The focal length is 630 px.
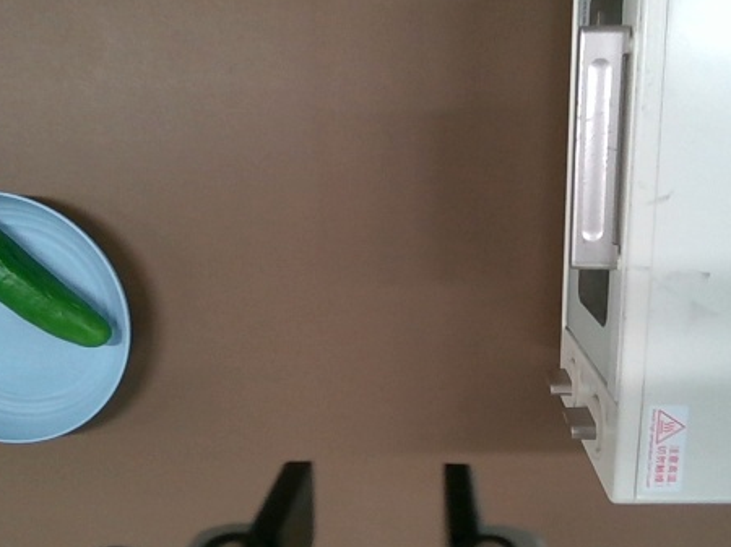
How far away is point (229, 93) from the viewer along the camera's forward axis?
0.54 m

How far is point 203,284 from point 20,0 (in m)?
0.28

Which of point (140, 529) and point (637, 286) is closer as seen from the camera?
point (637, 286)

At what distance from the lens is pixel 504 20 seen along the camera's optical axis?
1.667ft

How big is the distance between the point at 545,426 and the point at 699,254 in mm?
282

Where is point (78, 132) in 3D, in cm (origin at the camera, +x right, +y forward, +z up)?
(-24.2, 55.4, 12.0)

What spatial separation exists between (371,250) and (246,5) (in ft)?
0.75

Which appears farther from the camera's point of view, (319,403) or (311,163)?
(319,403)

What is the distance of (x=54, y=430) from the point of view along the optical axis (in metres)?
0.57

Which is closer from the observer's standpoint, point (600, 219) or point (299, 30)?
point (600, 219)

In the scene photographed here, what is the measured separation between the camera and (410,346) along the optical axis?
56.3cm

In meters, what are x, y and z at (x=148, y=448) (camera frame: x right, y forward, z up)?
(-0.200, 0.601, -0.163)

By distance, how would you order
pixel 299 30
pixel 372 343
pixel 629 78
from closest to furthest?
pixel 629 78
pixel 299 30
pixel 372 343

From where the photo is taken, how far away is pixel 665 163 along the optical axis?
321 mm

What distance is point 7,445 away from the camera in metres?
0.61

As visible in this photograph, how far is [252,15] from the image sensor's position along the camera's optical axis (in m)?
0.53

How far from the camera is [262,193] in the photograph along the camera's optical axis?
0.55m

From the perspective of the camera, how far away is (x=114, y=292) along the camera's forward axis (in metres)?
0.56

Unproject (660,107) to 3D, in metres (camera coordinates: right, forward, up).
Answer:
(0.156, 0.317, 0.088)

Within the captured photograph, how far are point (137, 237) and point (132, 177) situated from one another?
0.170ft

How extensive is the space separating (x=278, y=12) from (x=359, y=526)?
0.47 metres

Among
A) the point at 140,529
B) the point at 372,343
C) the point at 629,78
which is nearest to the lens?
the point at 629,78

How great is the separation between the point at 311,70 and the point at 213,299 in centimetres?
21.6
